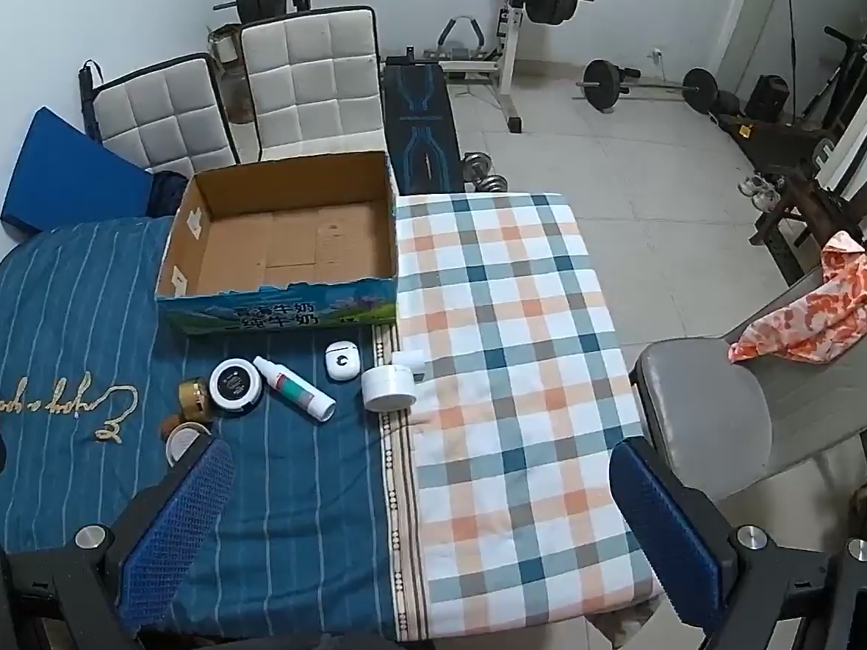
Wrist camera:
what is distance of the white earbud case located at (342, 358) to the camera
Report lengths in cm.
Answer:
I'd say 60.2cm.
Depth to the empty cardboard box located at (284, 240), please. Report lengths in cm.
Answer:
Maybe 71.7cm.
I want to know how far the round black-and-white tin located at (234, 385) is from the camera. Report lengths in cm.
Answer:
Maybe 57.0cm.
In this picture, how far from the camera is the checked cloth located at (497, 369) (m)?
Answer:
Somewhere near 0.611m.
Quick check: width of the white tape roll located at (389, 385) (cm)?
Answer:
Somewhere near 6.7cm.
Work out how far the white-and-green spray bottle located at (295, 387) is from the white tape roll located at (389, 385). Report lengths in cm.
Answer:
Straight line: 12.8cm.
